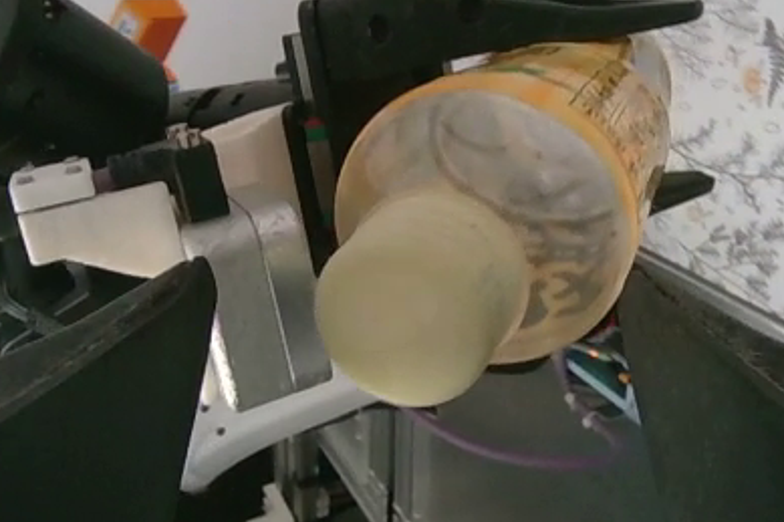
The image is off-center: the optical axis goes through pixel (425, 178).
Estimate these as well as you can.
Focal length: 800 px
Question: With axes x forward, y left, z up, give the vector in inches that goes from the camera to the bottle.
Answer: (4.6, -0.4, -0.6)

